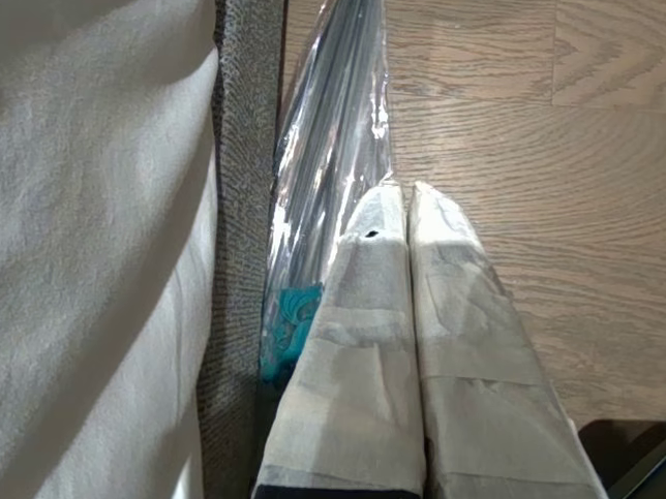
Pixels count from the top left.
Estimate the camera's range to the spot at pixel (665,226).
(1) 40.5 centimeters (2) 25.7 centimeters (3) 63.9 centimeters

(3)

Checking: how far is the spot at pixel (107,498) from my camera right now?
(1) 70.3 centimeters (2) 20.4 centimeters (3) 37.8 centimeters

(2)

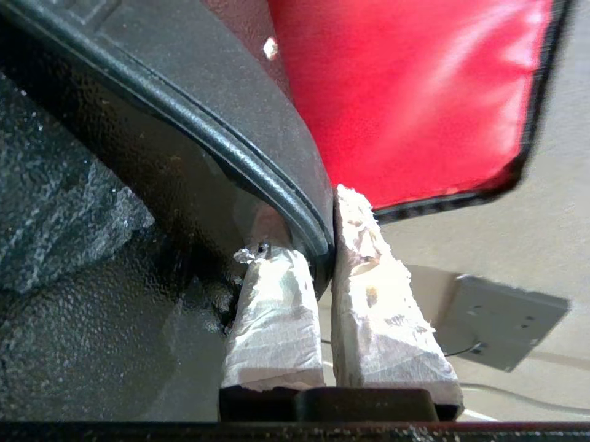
Estimate the camera's range to the spot at pixel (477,66).
(1) 37.8 centimeters (2) 20.7 centimeters

(2)

Checking: how far is the spot at pixel (363,81) from my camera right now?
(1) 47.4 centimeters (2) 22.9 centimeters (3) 11.0 centimeters (4) 98.2 centimeters

(2)

